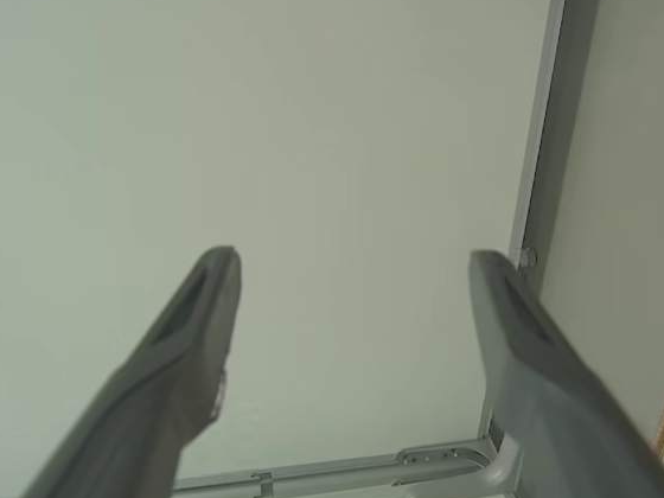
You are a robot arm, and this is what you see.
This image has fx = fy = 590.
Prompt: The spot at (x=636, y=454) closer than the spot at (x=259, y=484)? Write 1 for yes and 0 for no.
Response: 1

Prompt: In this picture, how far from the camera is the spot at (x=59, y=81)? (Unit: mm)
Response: 684

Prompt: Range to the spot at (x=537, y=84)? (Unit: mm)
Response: 769

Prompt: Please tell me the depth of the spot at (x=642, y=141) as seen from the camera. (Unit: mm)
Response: 686

